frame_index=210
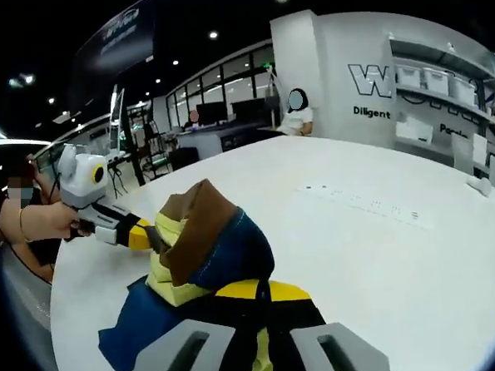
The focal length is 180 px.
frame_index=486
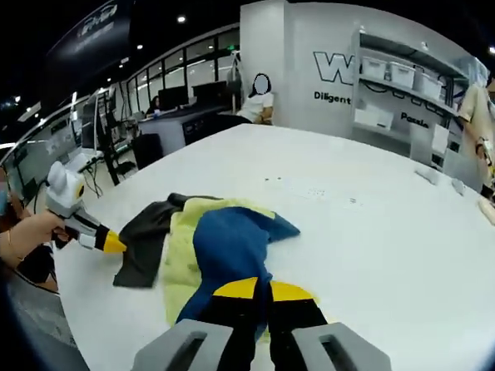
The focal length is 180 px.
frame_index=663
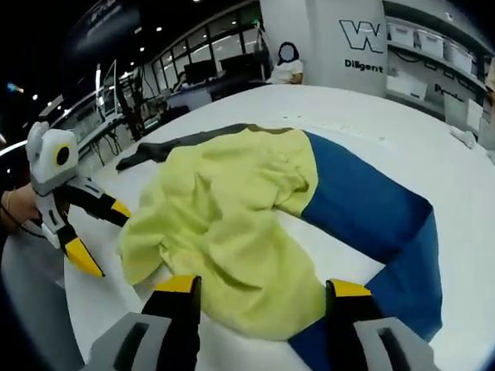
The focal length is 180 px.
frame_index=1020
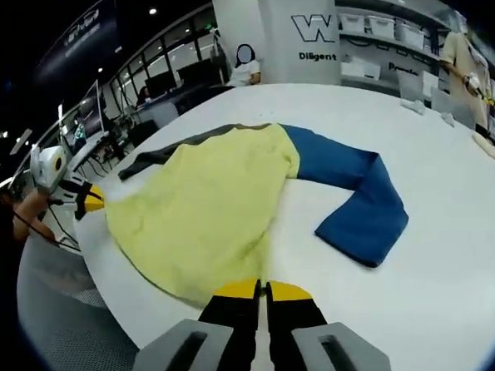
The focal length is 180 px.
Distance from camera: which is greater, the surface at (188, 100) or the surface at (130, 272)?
The surface at (188, 100)
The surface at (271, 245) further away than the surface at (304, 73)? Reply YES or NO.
NO
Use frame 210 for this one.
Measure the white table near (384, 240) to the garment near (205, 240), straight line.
23.3 cm
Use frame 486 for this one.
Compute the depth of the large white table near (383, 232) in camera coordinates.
27.0 cm
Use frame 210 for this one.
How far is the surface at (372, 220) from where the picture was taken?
22.4 cm
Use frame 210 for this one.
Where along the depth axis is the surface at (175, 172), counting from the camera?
61.8 cm
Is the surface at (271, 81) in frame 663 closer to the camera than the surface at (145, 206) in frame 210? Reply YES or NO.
NO
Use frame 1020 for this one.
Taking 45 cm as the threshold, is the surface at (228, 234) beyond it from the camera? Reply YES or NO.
NO
